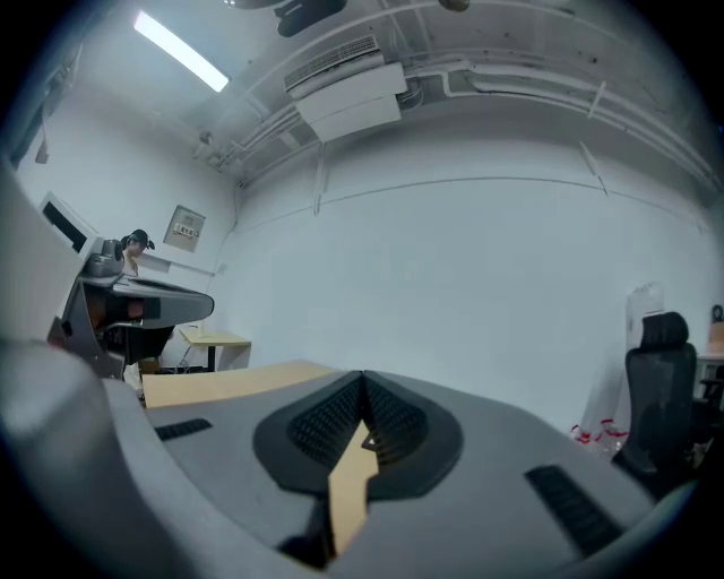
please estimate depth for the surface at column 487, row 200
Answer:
Roughly 32.7 inches.
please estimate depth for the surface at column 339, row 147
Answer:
Roughly 56.8 inches.
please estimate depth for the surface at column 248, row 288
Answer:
Roughly 59.8 inches.
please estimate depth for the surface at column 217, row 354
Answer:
Roughly 63.5 inches.
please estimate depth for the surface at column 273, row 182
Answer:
Roughly 69.4 inches.
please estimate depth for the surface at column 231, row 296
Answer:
Roughly 64.7 inches.
